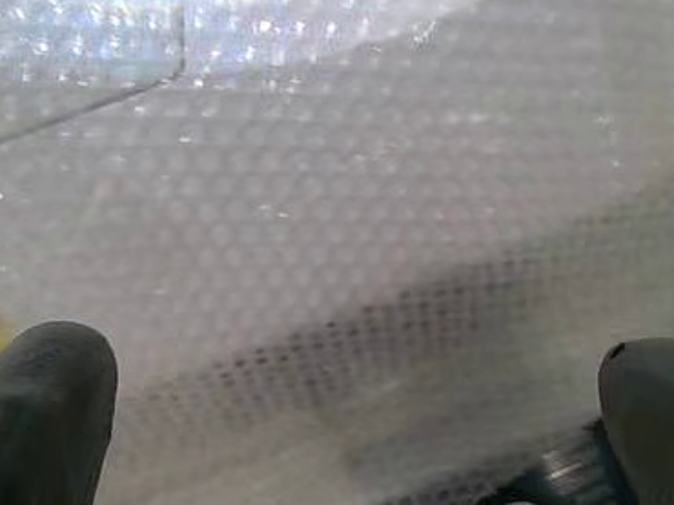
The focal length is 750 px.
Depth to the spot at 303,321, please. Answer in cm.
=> 25.6 centimetres
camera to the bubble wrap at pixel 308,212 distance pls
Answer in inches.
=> 9.3 inches
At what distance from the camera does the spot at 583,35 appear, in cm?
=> 23.8 centimetres
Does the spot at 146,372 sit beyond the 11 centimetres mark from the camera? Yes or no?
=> Yes
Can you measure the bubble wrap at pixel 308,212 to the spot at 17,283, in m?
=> 0.093 metres
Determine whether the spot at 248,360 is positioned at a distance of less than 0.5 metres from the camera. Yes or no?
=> Yes
